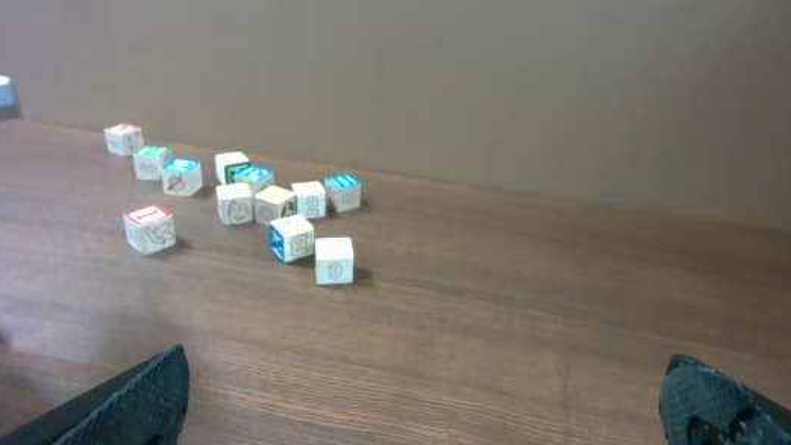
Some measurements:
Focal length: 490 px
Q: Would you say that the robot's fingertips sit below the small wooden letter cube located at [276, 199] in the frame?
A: Yes.
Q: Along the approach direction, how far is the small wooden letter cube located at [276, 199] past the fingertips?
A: 366mm.
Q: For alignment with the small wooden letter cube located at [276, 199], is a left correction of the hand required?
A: Yes.
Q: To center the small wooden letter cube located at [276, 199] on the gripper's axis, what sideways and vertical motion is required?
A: 149mm left, then 129mm down.
